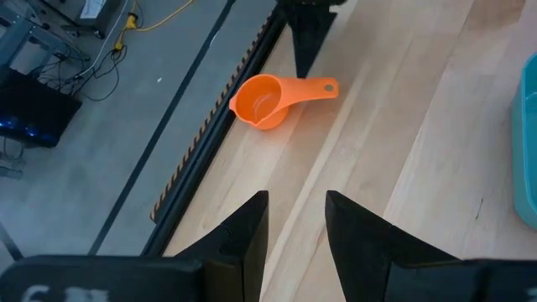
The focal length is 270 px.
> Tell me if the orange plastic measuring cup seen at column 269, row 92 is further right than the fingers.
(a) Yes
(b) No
b
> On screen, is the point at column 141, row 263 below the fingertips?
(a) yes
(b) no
a
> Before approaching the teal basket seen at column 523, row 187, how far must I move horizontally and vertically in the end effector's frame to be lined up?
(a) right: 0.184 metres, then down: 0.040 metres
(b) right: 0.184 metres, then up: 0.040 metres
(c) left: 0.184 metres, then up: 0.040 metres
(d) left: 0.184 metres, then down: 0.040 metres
a
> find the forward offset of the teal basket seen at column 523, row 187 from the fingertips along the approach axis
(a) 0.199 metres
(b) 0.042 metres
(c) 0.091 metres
c
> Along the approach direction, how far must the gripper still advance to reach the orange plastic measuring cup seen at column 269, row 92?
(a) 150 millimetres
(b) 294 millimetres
b
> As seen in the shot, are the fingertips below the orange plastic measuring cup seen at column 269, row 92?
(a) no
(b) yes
b
